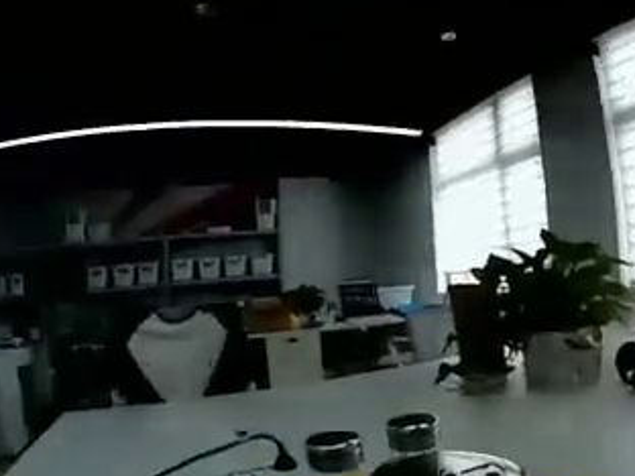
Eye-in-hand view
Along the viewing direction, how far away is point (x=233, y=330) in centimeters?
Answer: 129.0 cm.
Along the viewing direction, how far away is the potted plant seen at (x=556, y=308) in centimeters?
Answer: 81.4 cm.
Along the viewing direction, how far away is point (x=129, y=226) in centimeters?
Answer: 500.3 cm.
